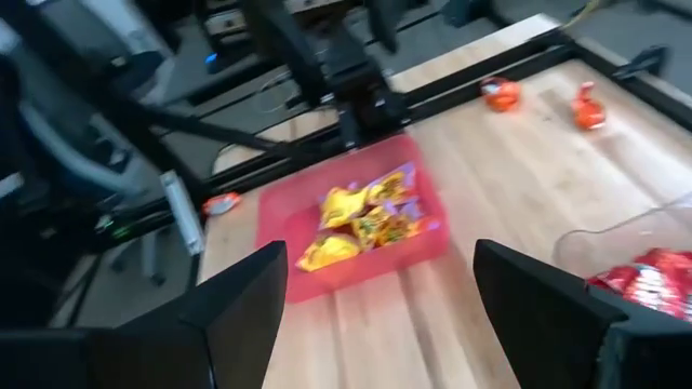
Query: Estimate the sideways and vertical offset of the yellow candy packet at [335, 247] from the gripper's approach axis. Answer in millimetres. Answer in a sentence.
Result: Move the gripper 35 mm to the left and 184 mm down.
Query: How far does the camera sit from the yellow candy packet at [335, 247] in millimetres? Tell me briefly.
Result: Roughly 486 mm from the viewpoint.
